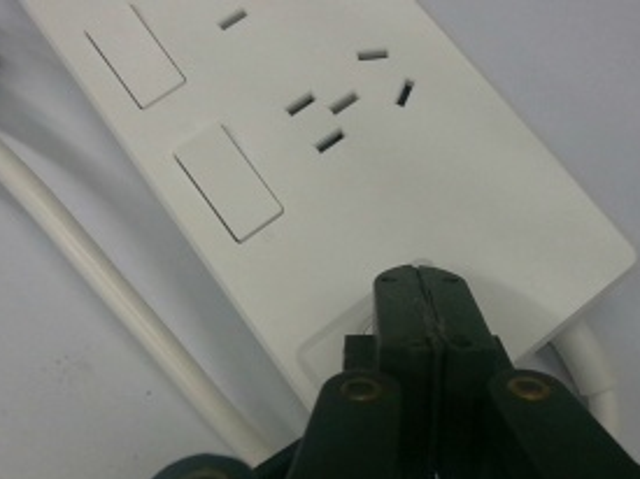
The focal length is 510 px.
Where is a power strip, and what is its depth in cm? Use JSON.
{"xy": [340, 159], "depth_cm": 12.5}
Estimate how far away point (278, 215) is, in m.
0.12
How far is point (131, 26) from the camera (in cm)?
13.3
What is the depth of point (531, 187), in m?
0.12
